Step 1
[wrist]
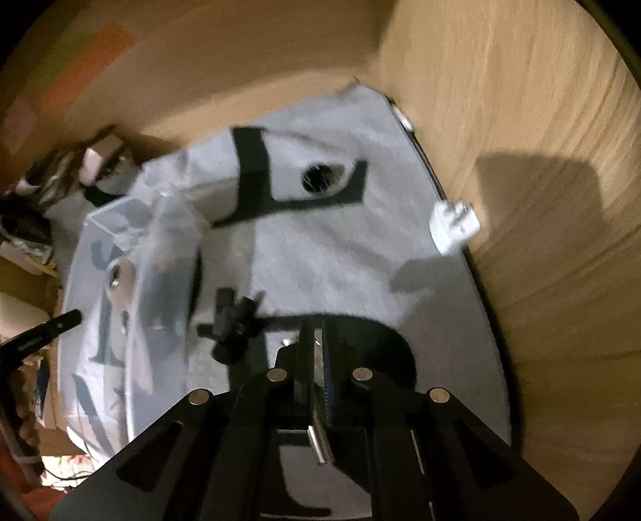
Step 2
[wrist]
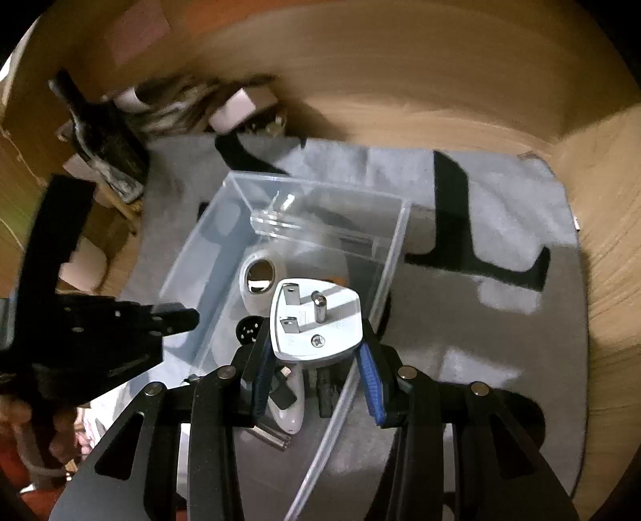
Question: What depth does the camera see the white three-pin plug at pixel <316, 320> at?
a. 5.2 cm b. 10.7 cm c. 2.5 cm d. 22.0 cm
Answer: b

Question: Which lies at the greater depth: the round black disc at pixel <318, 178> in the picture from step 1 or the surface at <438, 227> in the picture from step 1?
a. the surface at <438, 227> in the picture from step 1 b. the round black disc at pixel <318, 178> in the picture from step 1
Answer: b

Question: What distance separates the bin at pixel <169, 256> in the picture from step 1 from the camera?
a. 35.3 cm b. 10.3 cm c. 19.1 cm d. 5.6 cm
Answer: c

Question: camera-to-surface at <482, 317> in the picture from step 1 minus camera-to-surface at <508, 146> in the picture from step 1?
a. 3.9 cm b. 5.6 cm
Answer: b

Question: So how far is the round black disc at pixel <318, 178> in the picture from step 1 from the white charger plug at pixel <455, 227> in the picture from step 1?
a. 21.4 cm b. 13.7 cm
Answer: b

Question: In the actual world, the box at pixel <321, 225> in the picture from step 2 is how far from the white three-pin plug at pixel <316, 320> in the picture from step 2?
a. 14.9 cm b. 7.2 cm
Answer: a

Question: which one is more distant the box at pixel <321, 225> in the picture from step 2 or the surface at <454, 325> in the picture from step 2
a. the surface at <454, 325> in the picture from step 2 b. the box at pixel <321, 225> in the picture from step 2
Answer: b

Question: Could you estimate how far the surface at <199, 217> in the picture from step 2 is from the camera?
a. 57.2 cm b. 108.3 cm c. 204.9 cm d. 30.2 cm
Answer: d

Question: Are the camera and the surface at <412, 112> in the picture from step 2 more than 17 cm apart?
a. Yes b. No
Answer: a

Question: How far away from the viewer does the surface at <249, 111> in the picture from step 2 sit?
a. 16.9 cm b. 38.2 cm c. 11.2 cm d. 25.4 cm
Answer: d

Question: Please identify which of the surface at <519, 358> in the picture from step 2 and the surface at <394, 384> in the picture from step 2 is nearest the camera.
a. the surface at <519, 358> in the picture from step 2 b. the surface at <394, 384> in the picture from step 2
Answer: b

